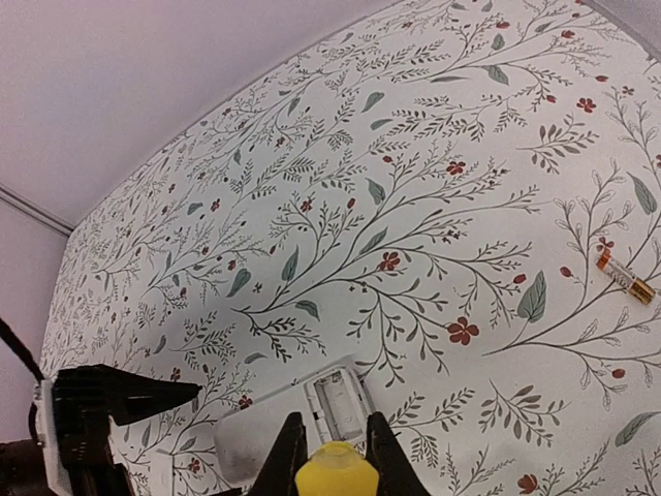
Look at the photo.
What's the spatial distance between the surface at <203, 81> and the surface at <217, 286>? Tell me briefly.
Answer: Roughly 38.5cm in a straight line.
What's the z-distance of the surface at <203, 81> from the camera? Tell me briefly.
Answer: Depth: 52.7cm.
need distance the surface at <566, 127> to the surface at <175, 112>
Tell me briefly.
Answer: Around 60.1cm.
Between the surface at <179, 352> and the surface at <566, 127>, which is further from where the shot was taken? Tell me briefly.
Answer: I'd go with the surface at <179, 352>.
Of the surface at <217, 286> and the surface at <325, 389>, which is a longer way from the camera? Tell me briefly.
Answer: The surface at <217, 286> is farther.
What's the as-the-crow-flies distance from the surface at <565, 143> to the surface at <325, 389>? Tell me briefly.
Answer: Approximately 25.1cm.
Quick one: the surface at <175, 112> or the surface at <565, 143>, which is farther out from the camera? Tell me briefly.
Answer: It would be the surface at <175, 112>.
